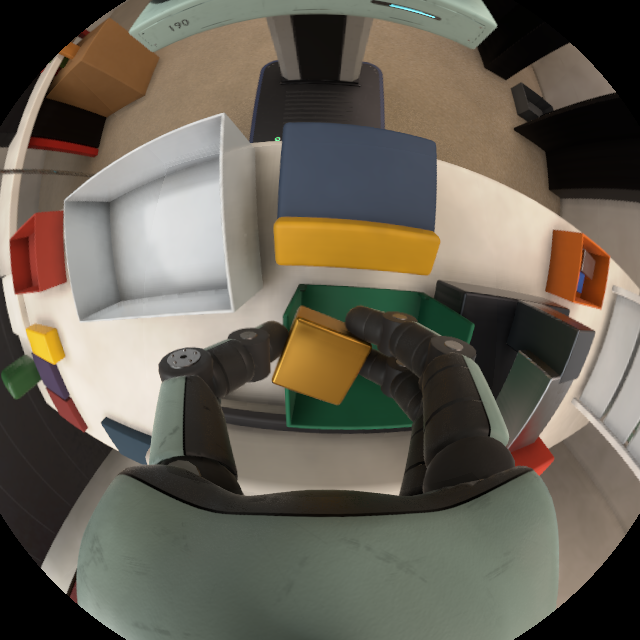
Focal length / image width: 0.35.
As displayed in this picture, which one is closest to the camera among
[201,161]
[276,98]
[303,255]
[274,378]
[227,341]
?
[227,341]

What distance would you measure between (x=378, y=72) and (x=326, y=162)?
36.36 inches

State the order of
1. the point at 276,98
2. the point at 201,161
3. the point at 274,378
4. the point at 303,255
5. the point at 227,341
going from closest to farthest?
the point at 227,341 → the point at 274,378 → the point at 303,255 → the point at 201,161 → the point at 276,98

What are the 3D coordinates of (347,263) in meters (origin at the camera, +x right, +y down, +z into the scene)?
(0.023, -0.047, 0.181)

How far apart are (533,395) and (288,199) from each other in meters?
0.299

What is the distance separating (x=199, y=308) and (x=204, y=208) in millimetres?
157

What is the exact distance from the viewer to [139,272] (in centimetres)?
28.9

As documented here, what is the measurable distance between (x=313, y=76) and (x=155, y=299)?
89.3 centimetres

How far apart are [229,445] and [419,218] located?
8.00 inches

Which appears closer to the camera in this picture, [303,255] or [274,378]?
[274,378]

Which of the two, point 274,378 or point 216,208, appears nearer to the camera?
point 274,378

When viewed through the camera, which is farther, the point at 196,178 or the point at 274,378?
the point at 196,178

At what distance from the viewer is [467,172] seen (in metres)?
0.235

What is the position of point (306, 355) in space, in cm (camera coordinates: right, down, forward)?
(-0.8, 2.2, 13.7)

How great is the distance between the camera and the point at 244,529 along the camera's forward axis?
0.020m

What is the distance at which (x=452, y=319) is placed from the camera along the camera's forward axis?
0.711 feet

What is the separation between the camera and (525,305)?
0.610 ft

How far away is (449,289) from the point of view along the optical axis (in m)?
0.232

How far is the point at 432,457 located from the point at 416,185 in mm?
196

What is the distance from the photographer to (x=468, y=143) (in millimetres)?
750

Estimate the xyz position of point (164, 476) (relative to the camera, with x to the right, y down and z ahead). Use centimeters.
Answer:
(-3.0, 3.0, 2.8)

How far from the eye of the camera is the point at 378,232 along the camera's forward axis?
162mm

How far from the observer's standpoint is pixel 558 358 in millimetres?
131
